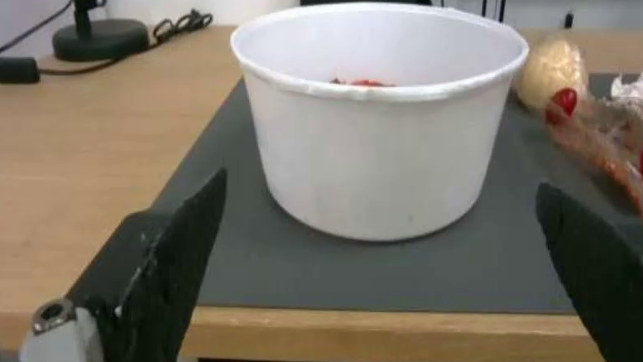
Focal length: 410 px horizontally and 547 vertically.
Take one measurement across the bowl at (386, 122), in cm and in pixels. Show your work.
Real span ≈ 17.2 cm
Opposite edges: (253, 122), (499, 122)
Span in pixels = 499 - 253 = 246 px
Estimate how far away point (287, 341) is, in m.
0.251
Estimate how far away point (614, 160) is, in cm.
31.1
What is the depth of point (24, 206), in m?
0.329
